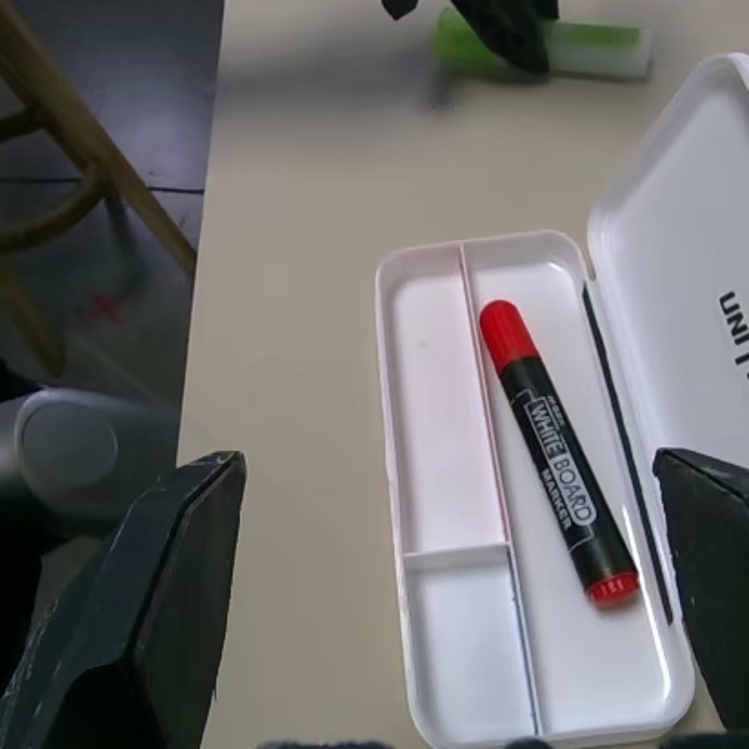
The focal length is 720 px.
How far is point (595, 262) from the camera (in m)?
0.286
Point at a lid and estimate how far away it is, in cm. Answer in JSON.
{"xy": [737, 308], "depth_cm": 22.4}
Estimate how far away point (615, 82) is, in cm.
36.1
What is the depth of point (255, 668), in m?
0.240
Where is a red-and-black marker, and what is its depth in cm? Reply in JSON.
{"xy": [564, 453], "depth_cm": 24.8}
